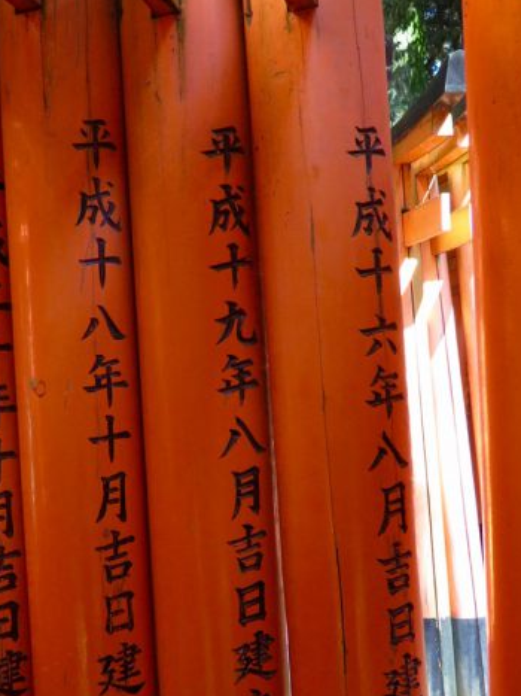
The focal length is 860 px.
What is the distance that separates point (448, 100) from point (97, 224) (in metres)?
3.19

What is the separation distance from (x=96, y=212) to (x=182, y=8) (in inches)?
18.5

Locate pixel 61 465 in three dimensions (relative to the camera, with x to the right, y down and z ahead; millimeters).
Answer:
(-437, 258, 1845)

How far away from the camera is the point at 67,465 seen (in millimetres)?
1844

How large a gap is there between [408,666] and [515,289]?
842 mm

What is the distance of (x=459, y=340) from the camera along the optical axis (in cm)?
676

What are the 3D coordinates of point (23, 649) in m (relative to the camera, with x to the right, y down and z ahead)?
(-0.55, 0.69, 1.90)

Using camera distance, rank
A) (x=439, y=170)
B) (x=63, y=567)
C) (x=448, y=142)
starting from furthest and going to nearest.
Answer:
(x=439, y=170), (x=448, y=142), (x=63, y=567)

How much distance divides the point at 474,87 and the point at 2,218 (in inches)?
42.5

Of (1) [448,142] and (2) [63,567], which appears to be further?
(1) [448,142]

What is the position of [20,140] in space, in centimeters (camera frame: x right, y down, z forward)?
(-54, -46, 191)

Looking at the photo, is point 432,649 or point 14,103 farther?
point 432,649

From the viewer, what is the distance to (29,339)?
1869mm

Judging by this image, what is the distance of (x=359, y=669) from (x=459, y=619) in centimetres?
471

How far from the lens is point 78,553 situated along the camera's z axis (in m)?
1.83

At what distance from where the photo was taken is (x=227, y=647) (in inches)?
71.3

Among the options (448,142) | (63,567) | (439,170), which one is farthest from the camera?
(439,170)

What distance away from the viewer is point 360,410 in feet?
6.09

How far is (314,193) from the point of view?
6.12 feet

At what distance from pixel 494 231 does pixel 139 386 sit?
82 cm

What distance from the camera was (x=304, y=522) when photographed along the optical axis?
6.02 feet

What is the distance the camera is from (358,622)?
5.99 ft

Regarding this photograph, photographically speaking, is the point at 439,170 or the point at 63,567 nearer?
the point at 63,567
